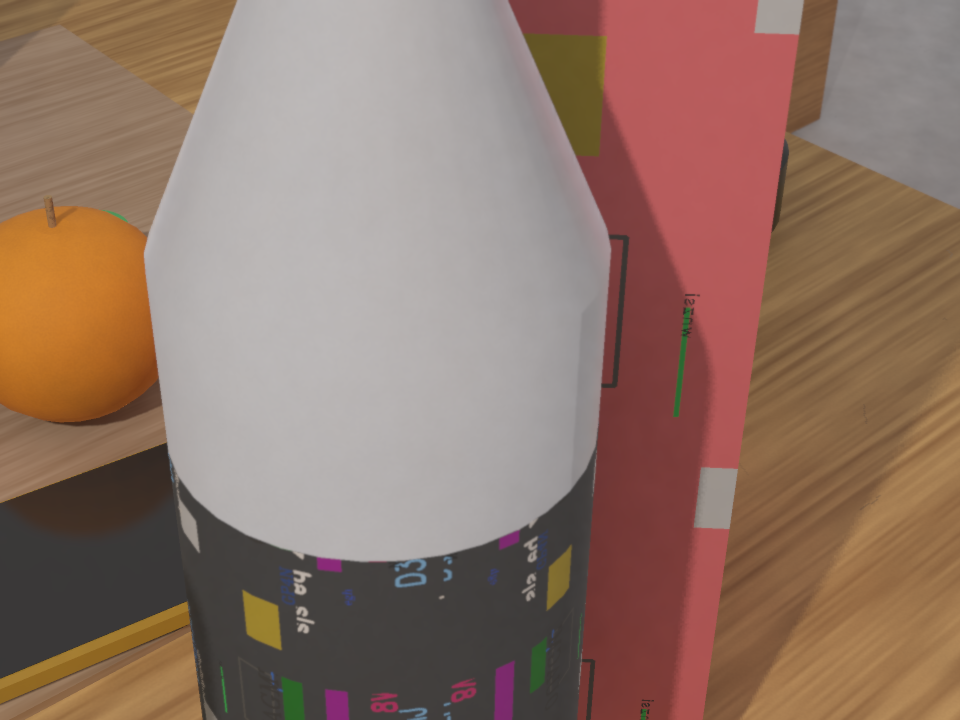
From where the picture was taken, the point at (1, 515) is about 47 centimetres away.
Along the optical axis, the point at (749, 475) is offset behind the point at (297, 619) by 24 centimetres.
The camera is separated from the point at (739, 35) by 28 centimetres.
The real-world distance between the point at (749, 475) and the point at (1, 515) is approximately 23 centimetres.
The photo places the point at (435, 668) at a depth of 27 centimetres.
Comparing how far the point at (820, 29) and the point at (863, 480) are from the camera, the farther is the point at (820, 29).
